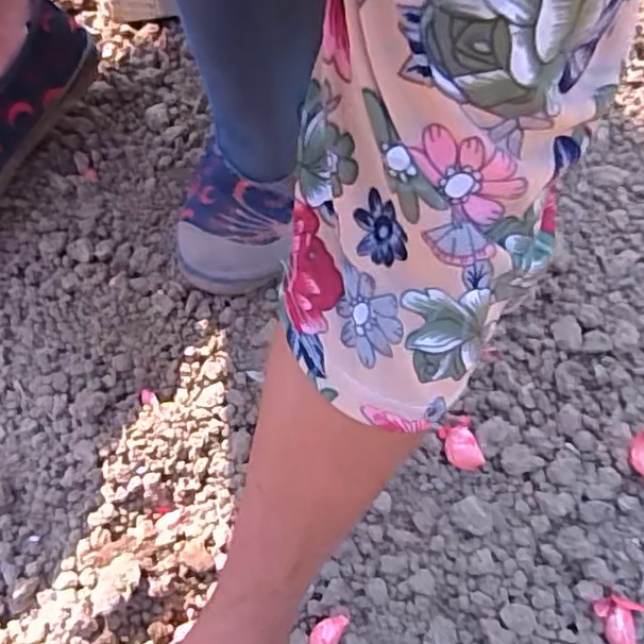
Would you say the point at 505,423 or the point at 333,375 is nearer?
the point at 333,375

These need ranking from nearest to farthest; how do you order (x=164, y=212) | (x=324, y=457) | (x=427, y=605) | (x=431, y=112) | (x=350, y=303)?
1. (x=431, y=112)
2. (x=350, y=303)
3. (x=324, y=457)
4. (x=427, y=605)
5. (x=164, y=212)

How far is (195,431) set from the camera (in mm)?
428

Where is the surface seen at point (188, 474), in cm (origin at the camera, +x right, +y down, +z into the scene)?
(-8.5, 9.7, 42.3)

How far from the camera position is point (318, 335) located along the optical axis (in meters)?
0.23

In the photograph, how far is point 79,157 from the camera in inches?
19.51

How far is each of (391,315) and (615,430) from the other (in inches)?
11.35

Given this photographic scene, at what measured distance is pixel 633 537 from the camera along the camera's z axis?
0.42m

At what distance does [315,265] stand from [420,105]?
0.227 ft

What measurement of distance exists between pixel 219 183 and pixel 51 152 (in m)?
0.14

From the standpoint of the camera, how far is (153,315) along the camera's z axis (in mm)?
453

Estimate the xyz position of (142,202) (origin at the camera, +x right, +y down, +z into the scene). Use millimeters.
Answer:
(-131, -86, 499)

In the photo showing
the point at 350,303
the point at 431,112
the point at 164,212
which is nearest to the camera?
the point at 431,112

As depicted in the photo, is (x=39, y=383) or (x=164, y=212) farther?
(x=164, y=212)

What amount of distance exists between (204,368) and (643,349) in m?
0.29

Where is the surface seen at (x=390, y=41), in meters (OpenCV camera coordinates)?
(0.016, -0.065, 0.169)

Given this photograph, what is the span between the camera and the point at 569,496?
0.43m

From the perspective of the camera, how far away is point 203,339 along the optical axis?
452 mm

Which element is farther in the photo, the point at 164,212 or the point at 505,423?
the point at 164,212

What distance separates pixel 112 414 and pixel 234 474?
9.0 centimetres

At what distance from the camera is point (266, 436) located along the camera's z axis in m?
0.27

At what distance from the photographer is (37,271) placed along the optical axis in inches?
18.44

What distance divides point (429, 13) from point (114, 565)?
13.50 inches
